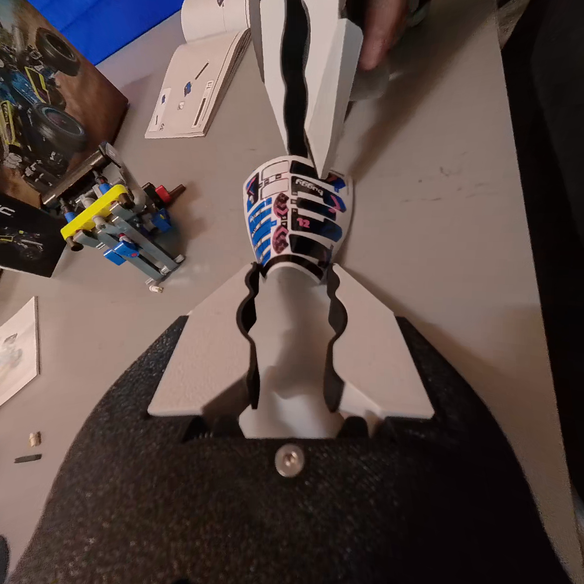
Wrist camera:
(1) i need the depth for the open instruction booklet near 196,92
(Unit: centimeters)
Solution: 26.4
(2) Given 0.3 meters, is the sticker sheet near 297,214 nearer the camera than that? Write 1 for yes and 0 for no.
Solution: 1
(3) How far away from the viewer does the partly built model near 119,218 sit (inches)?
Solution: 6.8
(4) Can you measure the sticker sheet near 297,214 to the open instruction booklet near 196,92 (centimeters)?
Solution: 24.0
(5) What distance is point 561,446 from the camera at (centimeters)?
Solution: 9.6
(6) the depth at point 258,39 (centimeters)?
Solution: 15.2
